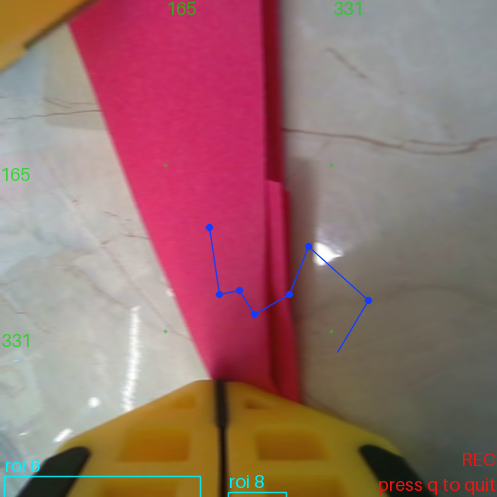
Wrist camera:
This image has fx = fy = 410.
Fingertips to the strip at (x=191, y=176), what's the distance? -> 2.1 inches.
